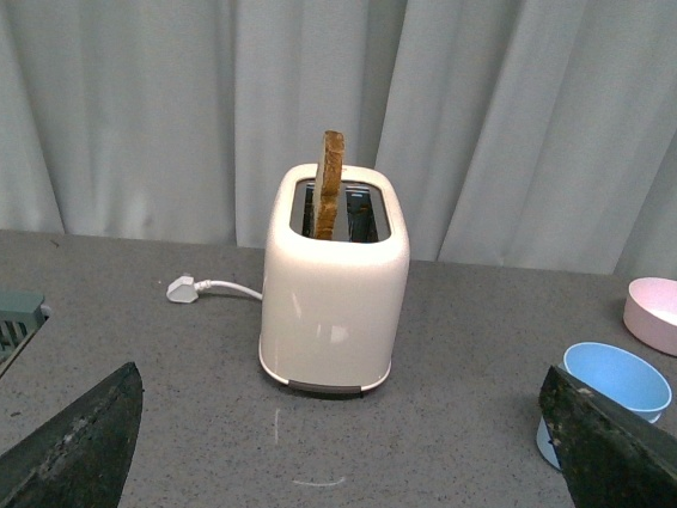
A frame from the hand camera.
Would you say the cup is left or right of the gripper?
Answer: right
